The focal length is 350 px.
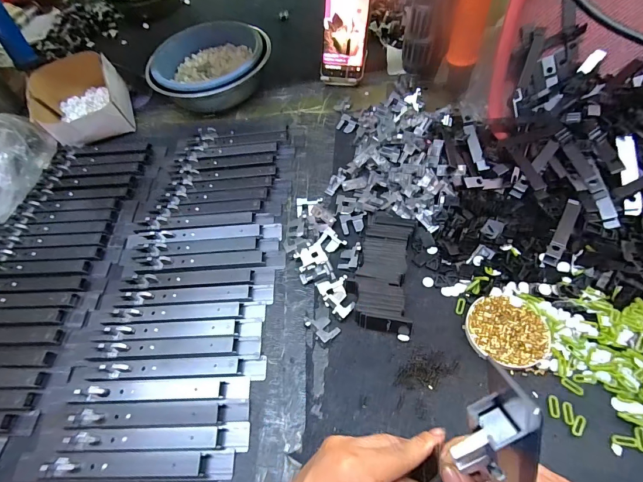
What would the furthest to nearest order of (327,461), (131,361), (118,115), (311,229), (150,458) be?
(118,115)
(311,229)
(131,361)
(150,458)
(327,461)

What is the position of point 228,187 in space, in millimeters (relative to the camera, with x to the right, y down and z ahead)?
(-139, -80, 515)

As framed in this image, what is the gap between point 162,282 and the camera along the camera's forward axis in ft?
1.400

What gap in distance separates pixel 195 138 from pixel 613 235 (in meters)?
0.579

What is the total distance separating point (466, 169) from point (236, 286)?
33.6cm

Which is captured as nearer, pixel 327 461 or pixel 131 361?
pixel 327 461

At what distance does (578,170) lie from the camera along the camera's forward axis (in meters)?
0.437

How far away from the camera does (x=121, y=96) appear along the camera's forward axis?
61.4 cm

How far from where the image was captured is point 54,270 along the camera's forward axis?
0.463 metres

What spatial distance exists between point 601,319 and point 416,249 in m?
0.190

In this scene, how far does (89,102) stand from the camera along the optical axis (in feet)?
2.090

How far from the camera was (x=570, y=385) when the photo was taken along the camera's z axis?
334mm

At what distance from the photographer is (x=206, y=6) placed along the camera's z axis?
880mm

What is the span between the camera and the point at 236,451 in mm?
328

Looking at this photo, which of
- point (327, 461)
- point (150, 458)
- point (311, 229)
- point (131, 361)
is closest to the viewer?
point (327, 461)

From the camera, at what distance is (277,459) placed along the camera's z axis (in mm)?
320

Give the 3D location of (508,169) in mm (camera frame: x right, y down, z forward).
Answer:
(239, -92, 452)

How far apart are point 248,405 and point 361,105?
504 millimetres

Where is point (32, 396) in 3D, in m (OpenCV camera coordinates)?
(-0.315, 0.170, 0.371)

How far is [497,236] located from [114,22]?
0.993 metres

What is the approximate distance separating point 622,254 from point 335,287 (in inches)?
12.19

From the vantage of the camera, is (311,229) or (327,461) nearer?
(327,461)

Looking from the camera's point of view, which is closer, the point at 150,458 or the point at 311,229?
the point at 150,458
